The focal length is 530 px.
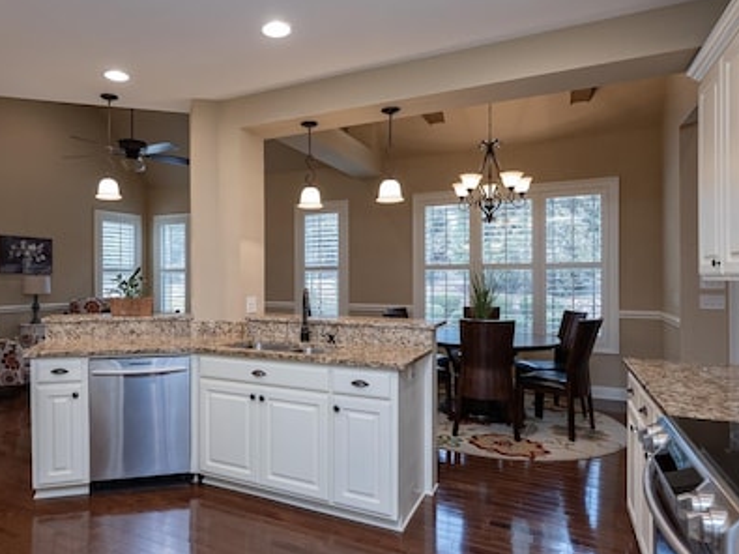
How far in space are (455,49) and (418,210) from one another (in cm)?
364

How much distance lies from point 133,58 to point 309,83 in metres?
1.12

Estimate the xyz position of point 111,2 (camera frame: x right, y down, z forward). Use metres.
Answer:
(-1.20, -1.27, 2.31)

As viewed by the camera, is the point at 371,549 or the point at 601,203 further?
the point at 601,203

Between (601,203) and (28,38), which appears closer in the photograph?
(28,38)

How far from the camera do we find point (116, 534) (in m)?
2.57

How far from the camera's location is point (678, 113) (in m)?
4.78

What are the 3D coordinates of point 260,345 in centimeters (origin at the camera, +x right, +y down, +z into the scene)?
(-76, 47, 360)

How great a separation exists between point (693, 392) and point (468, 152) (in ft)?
15.2

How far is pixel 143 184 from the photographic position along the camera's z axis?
27.2 feet

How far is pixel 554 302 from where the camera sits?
622 cm

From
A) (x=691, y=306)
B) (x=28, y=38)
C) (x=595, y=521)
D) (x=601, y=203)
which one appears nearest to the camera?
(x=28, y=38)

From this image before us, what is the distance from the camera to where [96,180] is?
7381 millimetres

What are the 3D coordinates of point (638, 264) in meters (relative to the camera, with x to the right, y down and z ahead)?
(2.68, -0.13, 5.93)

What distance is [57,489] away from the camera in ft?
9.68

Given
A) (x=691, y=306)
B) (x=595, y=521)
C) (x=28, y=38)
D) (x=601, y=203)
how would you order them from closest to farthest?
(x=28, y=38) < (x=595, y=521) < (x=691, y=306) < (x=601, y=203)

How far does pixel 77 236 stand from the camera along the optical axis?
7109 millimetres

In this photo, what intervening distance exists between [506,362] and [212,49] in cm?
302

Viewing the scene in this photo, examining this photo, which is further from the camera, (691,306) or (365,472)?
(691,306)

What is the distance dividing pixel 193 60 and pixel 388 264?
4.20 m

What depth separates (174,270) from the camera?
27.5 feet

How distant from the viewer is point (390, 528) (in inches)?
112

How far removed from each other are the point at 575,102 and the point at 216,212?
375 centimetres
